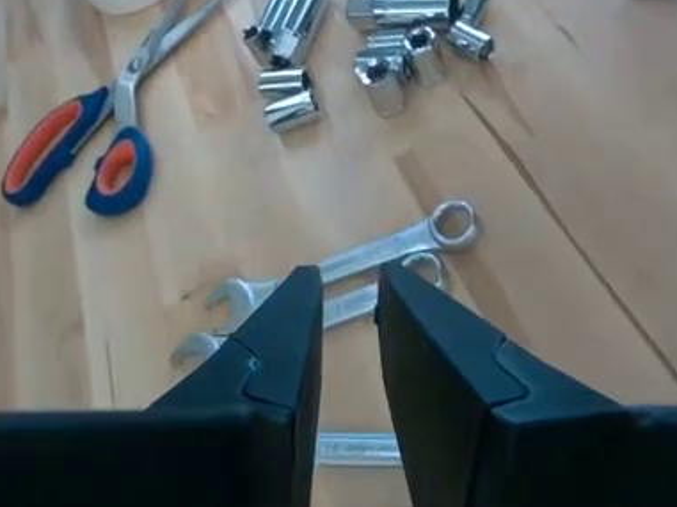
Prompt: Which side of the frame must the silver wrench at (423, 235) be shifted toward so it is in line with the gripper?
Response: left

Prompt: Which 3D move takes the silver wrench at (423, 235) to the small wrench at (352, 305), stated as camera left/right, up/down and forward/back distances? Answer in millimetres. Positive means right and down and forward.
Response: -30, 29, -2

